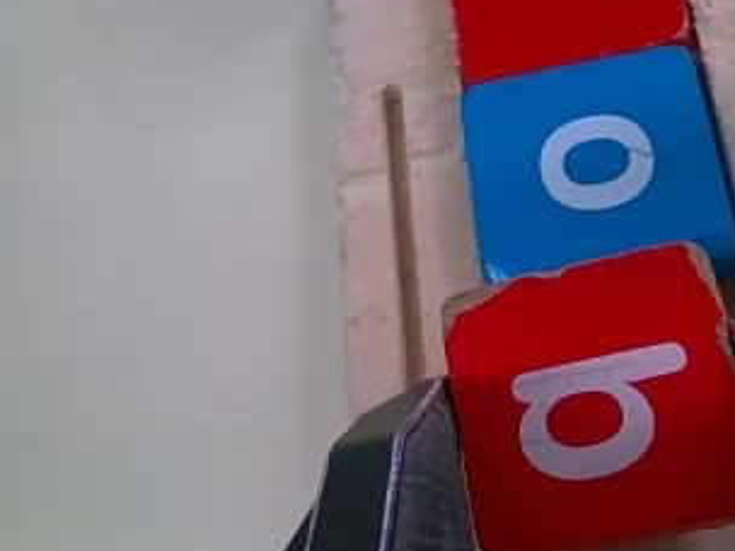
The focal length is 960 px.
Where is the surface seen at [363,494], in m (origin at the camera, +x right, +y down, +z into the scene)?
(0.000, 0.017, 0.076)

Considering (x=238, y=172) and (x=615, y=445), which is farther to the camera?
(x=238, y=172)

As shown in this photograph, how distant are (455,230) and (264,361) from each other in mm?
29

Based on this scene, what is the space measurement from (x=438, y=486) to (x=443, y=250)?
0.04 metres

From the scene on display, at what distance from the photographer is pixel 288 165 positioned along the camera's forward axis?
13.1 centimetres

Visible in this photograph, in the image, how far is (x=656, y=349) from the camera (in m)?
0.09

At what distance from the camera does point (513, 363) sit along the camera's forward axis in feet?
0.31

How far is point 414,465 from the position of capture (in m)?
0.08

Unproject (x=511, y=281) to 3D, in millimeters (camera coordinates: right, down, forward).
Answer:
(15, 1, 99)

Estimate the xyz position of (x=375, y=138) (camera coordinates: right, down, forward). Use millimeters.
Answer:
(1, -17, 126)

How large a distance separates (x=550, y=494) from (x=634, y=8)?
0.211 feet

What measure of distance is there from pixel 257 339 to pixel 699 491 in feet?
0.19

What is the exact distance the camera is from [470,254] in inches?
4.55

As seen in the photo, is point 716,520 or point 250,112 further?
point 250,112

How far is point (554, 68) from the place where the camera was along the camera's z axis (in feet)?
0.39

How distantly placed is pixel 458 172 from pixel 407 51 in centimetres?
2.0

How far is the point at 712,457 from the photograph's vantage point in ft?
0.28

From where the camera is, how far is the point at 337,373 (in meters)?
0.12

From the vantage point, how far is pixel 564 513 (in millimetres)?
89
